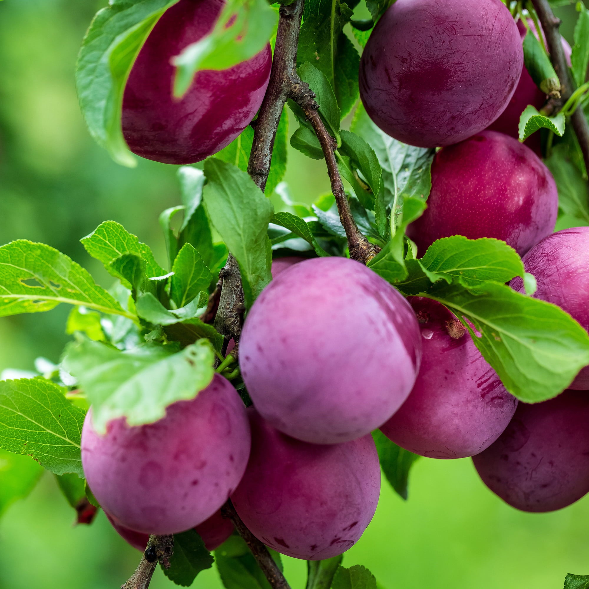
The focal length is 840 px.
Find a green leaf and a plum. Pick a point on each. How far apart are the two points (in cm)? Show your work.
Green leaf: at (137, 378), depth ~ 21.5 cm
Plum: at (329, 351), depth ~ 22.0 cm
Difference across the image ~ 5.0 cm
Depth difference = 22.0 - 21.5 = 0.5 cm
Total distance = sqrt(difference across the image**2 + depth difference**2) = sqrt(5.0**2 + 0.5**2) = 5.0 cm
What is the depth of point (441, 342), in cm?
28.1
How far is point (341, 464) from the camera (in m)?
0.262
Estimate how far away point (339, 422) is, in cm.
22.5
